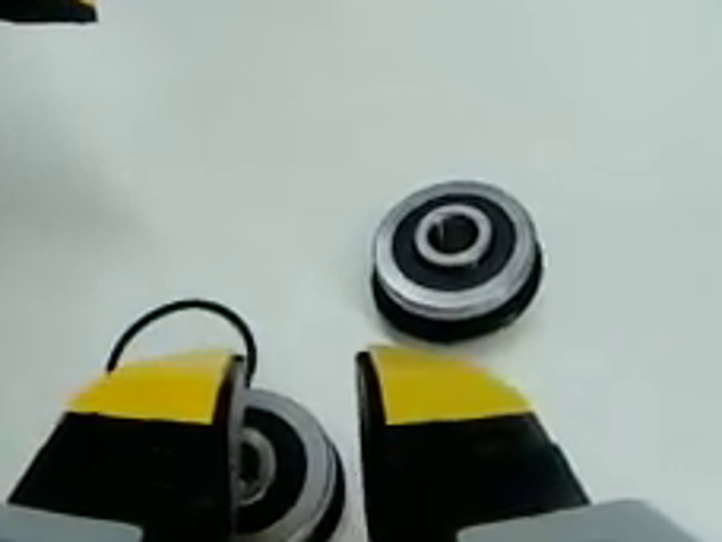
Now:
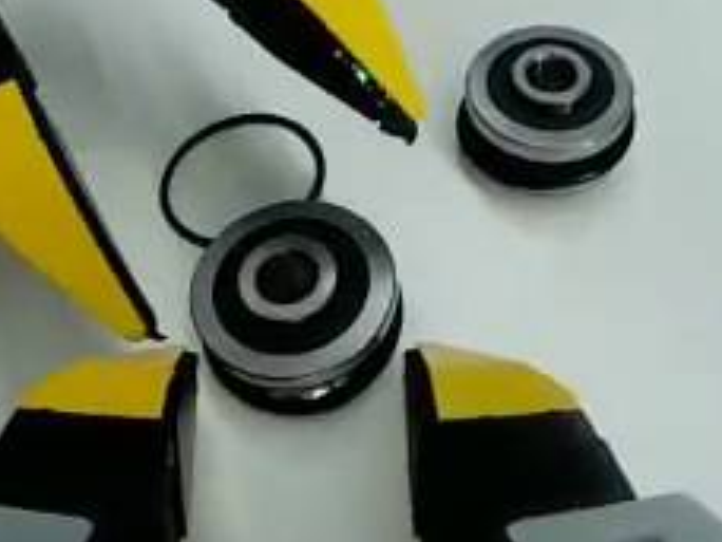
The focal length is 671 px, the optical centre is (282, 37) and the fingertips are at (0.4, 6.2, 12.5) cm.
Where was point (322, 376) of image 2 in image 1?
out of view
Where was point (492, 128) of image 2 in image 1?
[404, 297]
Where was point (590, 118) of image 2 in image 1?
[497, 270]
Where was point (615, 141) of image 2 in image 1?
[525, 283]
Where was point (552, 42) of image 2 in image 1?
[450, 200]
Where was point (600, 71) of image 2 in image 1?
[499, 220]
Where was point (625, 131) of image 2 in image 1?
[533, 271]
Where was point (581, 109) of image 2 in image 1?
[486, 263]
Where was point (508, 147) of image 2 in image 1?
[422, 312]
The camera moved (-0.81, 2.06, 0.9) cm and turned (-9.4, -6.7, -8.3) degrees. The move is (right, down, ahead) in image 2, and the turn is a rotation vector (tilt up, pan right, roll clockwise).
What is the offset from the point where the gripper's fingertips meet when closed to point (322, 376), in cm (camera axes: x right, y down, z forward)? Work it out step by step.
Match in image 1: out of view, so can't triangulate
Depth by eye ≈ 10.9 cm
Right of the camera ≈ 0.7 cm
Down from the camera ≈ 6.1 cm
Offset = (right, down, depth) − fingertips = (0.7, 6.1, 10.9) − (0.4, 6.2, 12.5) = (0.3, -0.1, -1.6) cm
Between the fingers? yes
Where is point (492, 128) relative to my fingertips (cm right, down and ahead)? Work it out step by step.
Match in image 1: (404, 297)
Lens distortion: too large to triangulate
Depth by eye ≈ 14.2 cm
Right of the camera ≈ 4.6 cm
Down from the camera ≈ 2.0 cm
Offset = (right, down, depth) − fingertips = (4.6, 2.0, 14.2) − (0.4, 6.2, 12.5) = (4.2, -4.2, 1.7) cm
Between the fingers? no
